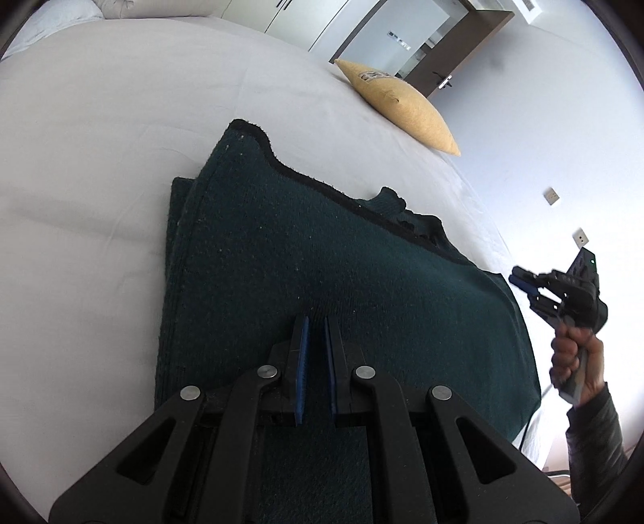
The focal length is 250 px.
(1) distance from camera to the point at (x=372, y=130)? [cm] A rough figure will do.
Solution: 46cm
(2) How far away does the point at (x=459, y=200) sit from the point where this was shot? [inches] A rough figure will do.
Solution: 23in
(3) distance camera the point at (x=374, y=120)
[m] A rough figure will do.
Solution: 0.54m
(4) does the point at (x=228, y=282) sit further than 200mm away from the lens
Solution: No
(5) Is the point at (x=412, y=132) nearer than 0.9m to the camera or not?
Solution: Yes
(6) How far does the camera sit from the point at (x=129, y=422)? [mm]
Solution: 68mm
